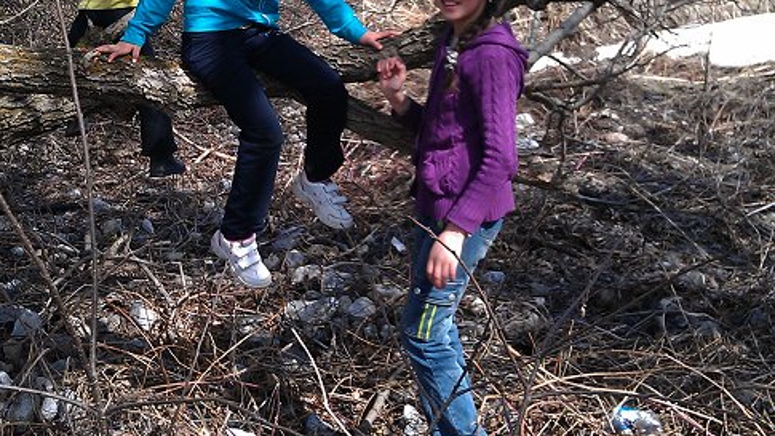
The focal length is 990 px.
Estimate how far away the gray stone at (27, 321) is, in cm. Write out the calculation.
Edges: (14, 323), (43, 323)
Actual size ≈ 10.4 cm
Apparent size = 43 - 14 = 29 px
Depth = focal length * actual size / apparent size = 990 * 10.4 / 29 = 355.0 cm
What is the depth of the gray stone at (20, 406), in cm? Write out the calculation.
Edges: (22, 393), (22, 423)
Actual size ≈ 9.4 cm
Apparent size = 423 - 393 = 30 px
Depth = focal length * actual size / apparent size = 990 * 9.4 / 30 = 310.2 cm
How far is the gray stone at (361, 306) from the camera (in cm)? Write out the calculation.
Edges: (345, 310), (376, 310)
Actual size ≈ 11.7 cm
Apparent size = 376 - 345 = 31 px
Depth = focal length * actual size / apparent size = 990 * 11.7 / 31 = 373.6 cm
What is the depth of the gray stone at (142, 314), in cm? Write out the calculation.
Edges: (131, 305), (155, 324)
Actual size ≈ 11.3 cm
Apparent size = sqrt((155 - 131)^2 + (324 - 305)^2) = 31 px
Depth = focal length * actual size / apparent size = 990 * 11.3 / 31 = 360.9 cm
